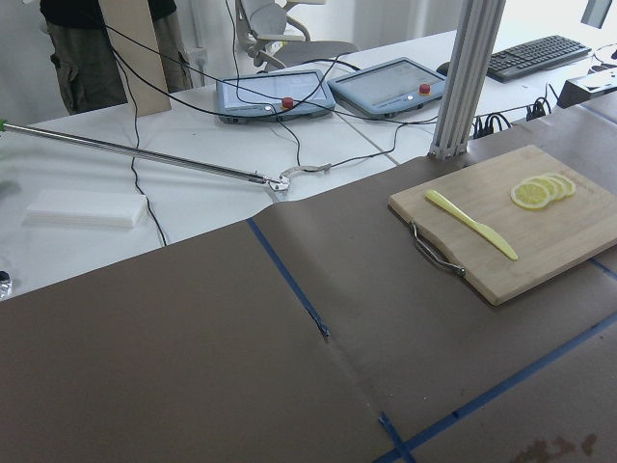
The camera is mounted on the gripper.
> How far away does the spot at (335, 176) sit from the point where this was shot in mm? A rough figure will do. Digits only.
958
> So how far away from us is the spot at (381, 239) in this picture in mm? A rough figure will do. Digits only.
666
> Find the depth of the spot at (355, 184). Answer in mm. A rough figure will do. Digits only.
761
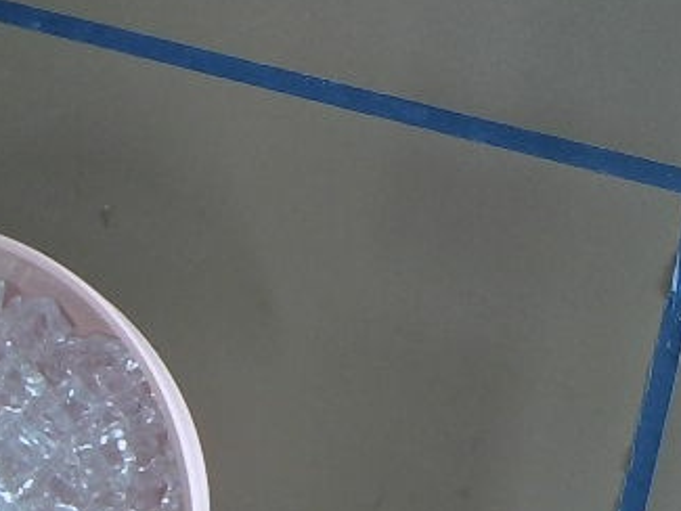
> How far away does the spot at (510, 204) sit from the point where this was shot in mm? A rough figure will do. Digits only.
386
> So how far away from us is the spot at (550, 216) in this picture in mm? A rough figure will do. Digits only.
383
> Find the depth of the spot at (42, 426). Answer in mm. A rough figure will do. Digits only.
363
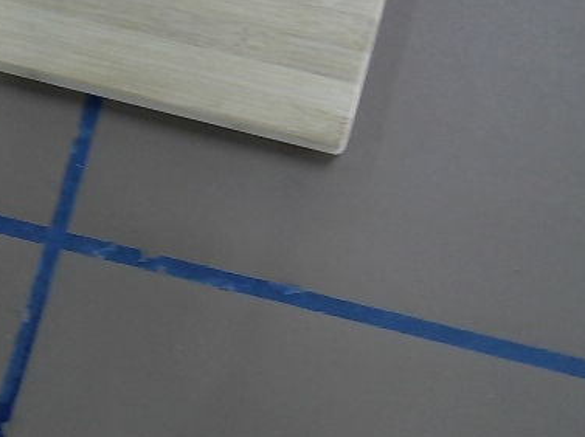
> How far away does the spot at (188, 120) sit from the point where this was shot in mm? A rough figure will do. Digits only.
402
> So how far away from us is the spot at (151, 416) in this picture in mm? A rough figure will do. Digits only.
374
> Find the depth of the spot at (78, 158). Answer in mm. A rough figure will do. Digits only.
396
